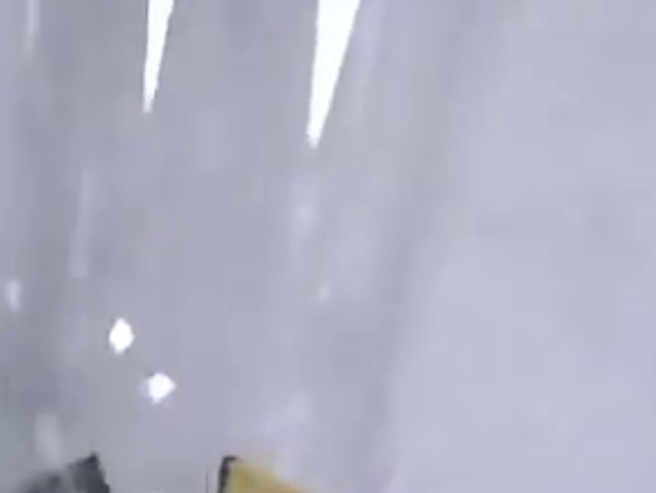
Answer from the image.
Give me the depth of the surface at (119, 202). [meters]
0.144 metres.
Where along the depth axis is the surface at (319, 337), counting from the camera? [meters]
0.147 metres.
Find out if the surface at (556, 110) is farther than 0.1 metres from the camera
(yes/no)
Yes.
